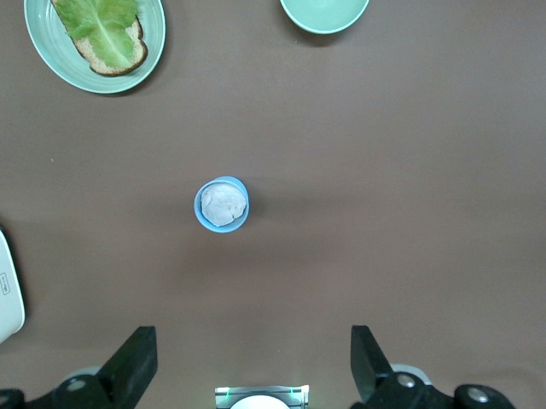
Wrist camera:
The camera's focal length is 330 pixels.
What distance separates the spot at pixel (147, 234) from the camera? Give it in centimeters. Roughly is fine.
The camera is 59 cm from the spot at pixel (147, 234).
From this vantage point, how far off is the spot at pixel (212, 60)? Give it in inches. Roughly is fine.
Somewhere near 21 in.
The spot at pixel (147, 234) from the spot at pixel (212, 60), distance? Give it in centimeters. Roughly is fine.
~32 cm
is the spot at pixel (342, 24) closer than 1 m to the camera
yep
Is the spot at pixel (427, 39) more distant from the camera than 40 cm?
yep
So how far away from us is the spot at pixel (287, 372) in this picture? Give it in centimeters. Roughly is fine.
I'd estimate 67 cm.
